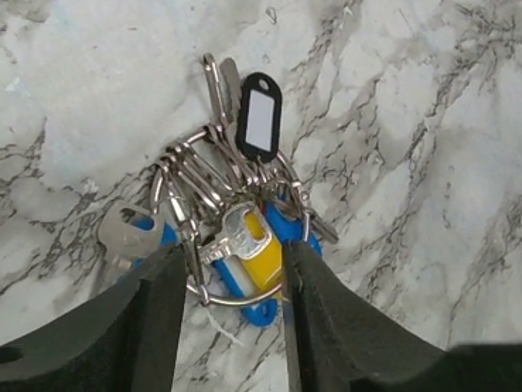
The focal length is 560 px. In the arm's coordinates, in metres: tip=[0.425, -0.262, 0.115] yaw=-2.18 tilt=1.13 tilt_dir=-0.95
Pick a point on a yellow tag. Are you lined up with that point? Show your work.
Yellow tag: at (262, 266)
Spot straight below the gripper: (107, 259)
Gap right in the picture ≈ 0.073 m
Gap up in the picture ≈ -0.003 m
Picture right, in the arm's axes = (cos(yaw), sin(yaw)) = (cos(-2.18), sin(-2.18)) = (-0.572, -0.820)
Picture up, in the arm's axes = (-sin(yaw), cos(yaw)) = (0.820, -0.572)
Move = gap right · picture right + gap up · picture up = 0.073 · (-0.572, -0.820) + (-0.003) · (0.820, -0.572) = (-0.044, -0.058) m
New position = tip + move = (0.425, -0.262) + (-0.044, -0.058) = (0.381, -0.320) m
Distance to move = √((-0.044)² + (-0.058)²) = 0.073 m
Lined up (within 0.02 m)? 0.073 ≥ 0.02, so no
